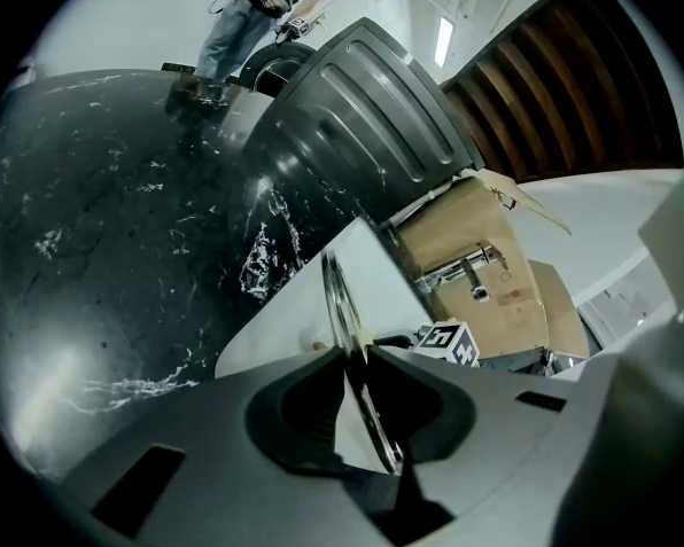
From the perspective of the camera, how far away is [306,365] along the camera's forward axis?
0.246 feet

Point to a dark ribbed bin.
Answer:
(351, 100)

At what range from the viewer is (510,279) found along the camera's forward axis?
1.040 feet

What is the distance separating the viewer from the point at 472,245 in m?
0.332

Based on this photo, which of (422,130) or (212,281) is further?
(422,130)

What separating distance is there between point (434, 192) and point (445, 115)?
0.223m

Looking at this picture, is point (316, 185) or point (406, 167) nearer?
point (316, 185)

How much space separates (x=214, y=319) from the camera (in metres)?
0.073

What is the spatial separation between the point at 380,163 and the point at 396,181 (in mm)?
71

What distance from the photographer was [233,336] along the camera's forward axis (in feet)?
0.252

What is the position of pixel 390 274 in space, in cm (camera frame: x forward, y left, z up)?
(34.7, -10.0, -0.3)

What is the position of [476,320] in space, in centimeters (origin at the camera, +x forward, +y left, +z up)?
(42.1, -39.2, -14.4)

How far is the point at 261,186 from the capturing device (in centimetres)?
12.9

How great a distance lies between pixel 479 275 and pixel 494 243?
0.297ft

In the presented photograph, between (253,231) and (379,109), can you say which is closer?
(253,231)

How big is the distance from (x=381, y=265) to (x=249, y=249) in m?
0.279

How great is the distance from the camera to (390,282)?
355mm

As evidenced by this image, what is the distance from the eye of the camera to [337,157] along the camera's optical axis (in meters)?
0.316
